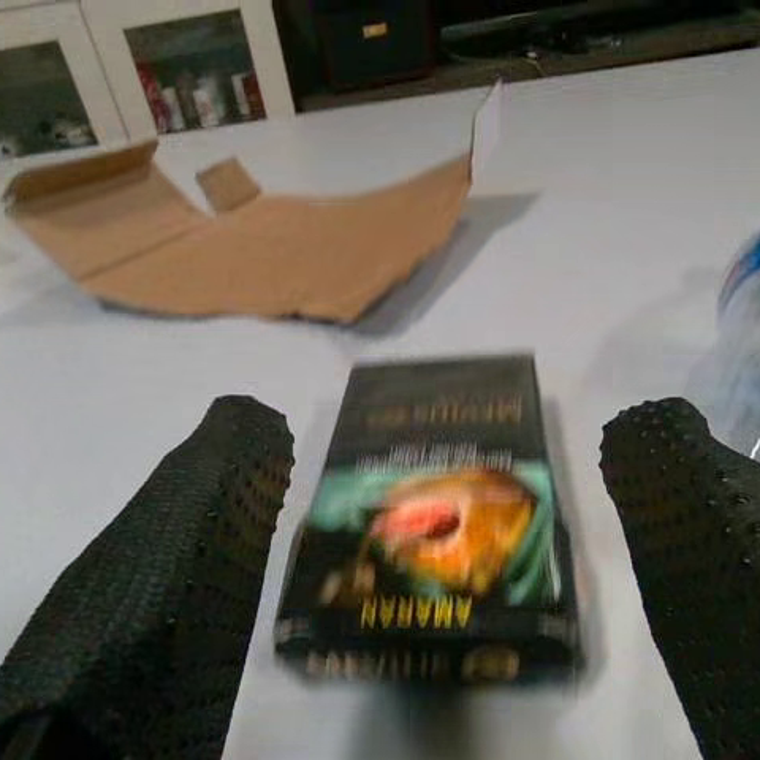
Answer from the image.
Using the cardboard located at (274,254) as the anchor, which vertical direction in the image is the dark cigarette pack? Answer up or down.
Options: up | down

down

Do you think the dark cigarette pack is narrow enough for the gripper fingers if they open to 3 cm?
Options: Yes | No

No

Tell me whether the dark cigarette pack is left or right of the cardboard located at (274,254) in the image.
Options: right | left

right

